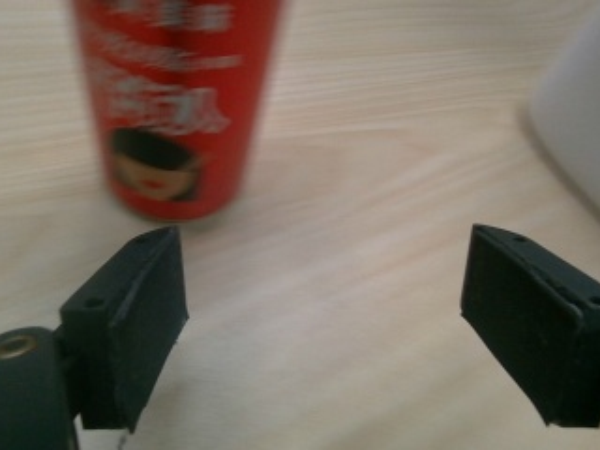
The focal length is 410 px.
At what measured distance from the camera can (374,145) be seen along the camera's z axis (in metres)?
0.208

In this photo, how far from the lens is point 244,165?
0.492 ft

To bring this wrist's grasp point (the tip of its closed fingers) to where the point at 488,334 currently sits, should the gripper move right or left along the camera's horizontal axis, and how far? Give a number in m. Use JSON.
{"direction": "right", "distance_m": 0.036}

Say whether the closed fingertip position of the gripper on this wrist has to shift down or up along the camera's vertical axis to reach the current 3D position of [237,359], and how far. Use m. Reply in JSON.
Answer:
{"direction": "down", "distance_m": 0.036}

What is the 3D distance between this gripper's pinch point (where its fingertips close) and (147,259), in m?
0.050

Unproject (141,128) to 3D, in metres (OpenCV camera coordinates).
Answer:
(-0.045, -0.027, 0.114)

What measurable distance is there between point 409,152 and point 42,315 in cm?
17.6

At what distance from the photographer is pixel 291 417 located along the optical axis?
4.95 inches

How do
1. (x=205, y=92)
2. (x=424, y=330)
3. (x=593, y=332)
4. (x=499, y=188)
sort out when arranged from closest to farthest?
(x=593, y=332)
(x=205, y=92)
(x=424, y=330)
(x=499, y=188)

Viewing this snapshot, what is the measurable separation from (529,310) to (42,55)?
0.216m

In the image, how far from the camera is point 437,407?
0.140 m

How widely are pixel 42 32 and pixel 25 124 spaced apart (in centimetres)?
6.3

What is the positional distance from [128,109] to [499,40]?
12.12 inches

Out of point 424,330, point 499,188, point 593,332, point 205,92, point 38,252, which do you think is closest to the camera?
point 593,332

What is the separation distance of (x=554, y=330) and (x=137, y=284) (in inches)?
2.88

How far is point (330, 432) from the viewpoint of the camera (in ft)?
0.415

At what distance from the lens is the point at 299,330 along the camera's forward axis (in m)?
0.142

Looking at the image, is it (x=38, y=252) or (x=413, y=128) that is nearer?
(x=38, y=252)

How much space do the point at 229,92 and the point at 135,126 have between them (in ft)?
0.094

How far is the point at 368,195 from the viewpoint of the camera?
7.37 inches

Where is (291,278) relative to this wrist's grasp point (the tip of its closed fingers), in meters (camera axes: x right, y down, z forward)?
(-0.009, 0.012, 0.039)

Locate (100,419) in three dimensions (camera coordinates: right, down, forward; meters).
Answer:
(-0.033, 0.032, 0.066)

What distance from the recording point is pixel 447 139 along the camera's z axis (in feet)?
0.745

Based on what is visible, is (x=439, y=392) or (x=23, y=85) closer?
(x=439, y=392)

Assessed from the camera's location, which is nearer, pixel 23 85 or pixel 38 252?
pixel 38 252

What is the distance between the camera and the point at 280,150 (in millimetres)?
189

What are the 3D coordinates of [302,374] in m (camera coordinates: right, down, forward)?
(0.001, 0.049, 0.134)
